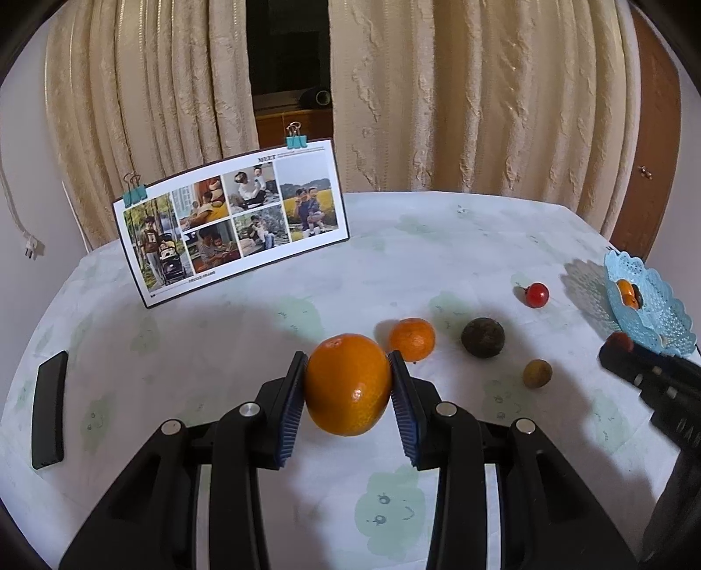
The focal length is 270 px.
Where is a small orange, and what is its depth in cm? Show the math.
Pixel: (412, 337)
Edges: (395, 324), (430, 352)
Size in pixels = sqrt((430 - 395)^2 + (352 - 324)^2) = 45 px
Physical size ≈ 3.6 cm
Distance = focal length * physical size / size in pixels = 270 * 3.6 / 45 = 21.6 cm
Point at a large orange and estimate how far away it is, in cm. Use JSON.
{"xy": [349, 379], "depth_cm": 9.5}
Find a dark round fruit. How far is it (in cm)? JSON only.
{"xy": [483, 337], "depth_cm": 21.0}
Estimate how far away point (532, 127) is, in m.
0.59
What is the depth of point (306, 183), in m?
0.32
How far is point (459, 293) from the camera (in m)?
0.28
